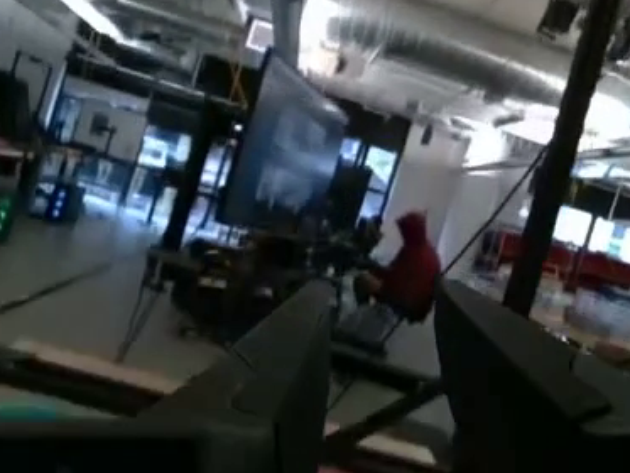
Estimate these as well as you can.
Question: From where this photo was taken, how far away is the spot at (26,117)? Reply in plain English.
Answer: 5.23 m.

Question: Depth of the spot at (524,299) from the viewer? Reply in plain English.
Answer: About 0.79 m.

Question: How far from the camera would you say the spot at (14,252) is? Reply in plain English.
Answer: 4.74 m, roughly.

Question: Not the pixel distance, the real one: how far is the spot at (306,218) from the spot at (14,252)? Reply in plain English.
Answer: 3.94 m

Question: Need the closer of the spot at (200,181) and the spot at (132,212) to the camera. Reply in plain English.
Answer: The closer one is the spot at (200,181).

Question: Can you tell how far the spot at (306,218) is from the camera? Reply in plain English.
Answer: I'd estimate 1.75 m.

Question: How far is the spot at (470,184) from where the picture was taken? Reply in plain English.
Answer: Its depth is about 5.36 m.

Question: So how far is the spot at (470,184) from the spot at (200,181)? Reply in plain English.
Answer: 4.26 m

